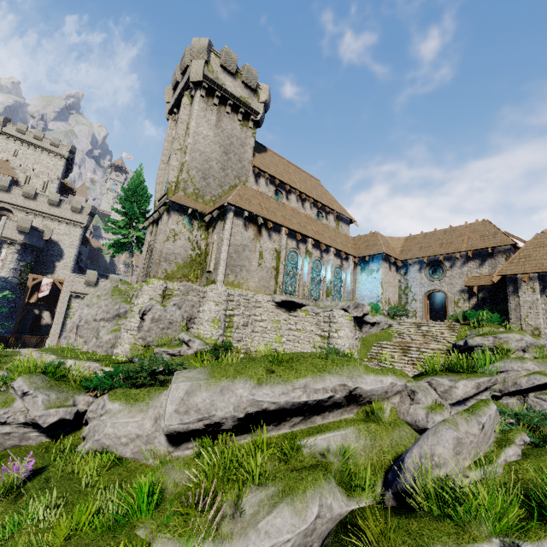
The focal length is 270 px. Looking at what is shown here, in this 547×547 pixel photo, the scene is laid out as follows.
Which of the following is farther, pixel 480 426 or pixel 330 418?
pixel 330 418

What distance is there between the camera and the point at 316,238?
80.1 ft

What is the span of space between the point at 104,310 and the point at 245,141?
60.2ft

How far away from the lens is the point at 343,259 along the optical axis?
1067 inches

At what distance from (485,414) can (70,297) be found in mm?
47762

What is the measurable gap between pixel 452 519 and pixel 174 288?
696 inches

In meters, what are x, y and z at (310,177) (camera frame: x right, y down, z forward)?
(4.63, -11.99, 34.09)

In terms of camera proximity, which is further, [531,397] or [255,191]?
[255,191]

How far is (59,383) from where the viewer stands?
879 cm

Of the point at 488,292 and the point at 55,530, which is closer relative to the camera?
the point at 55,530

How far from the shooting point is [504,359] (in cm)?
1235

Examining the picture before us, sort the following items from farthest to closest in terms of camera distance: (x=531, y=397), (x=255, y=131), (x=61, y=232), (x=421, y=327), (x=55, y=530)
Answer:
(x=61, y=232) > (x=255, y=131) > (x=421, y=327) > (x=531, y=397) > (x=55, y=530)

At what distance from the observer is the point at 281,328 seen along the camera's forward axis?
19156 millimetres

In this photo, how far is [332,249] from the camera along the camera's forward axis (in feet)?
83.6

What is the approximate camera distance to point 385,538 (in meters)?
4.38

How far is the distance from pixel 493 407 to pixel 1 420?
41.2ft

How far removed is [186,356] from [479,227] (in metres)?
25.8

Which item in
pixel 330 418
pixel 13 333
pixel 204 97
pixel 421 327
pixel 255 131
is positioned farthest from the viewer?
pixel 13 333

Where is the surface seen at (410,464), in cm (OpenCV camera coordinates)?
(272, 379, 543)

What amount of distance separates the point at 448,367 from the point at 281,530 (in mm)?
6552

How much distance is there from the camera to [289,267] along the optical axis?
886 inches

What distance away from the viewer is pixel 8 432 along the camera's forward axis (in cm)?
761

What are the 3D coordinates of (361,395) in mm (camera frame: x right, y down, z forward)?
(2487, 3458, 7766)
